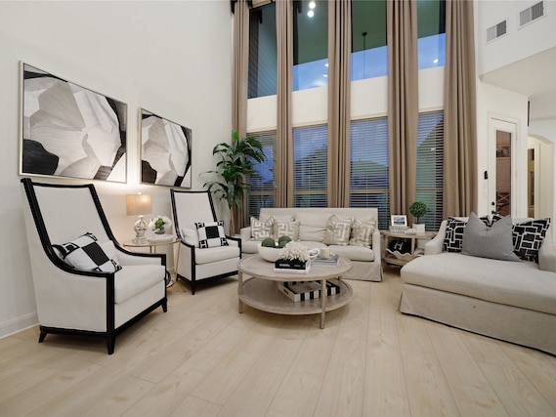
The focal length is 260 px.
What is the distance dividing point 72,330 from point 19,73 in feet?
6.70

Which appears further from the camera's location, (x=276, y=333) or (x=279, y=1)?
(x=279, y=1)

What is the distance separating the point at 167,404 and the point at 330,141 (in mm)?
3882

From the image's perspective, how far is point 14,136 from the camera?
2090 millimetres

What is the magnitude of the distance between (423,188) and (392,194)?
463 millimetres

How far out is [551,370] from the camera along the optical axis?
4.83 feet

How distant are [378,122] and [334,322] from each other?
3260 millimetres

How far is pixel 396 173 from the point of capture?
3862mm

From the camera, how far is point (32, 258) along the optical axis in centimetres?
185

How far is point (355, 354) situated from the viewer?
1.66m

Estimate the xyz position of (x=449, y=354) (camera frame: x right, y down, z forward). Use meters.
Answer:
(1.12, 0.95, 1.66)

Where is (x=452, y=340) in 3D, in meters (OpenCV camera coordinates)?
(1.26, 0.95, 1.83)

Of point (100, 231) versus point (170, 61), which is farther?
point (170, 61)

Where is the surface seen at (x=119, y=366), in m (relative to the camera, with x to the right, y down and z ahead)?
(-0.96, 0.97, 1.60)

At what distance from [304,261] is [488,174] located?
11.3ft

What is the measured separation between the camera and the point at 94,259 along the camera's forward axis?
1.93m

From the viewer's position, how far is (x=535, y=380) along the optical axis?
54.9 inches

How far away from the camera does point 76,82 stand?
8.22ft

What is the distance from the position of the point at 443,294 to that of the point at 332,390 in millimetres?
1280

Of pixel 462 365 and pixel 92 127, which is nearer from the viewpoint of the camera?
pixel 462 365

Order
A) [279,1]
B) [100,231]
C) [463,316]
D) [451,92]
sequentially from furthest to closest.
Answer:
[279,1] > [451,92] > [100,231] > [463,316]

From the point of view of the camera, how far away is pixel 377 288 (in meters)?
2.95

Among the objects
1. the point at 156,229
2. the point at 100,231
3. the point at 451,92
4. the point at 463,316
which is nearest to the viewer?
the point at 463,316
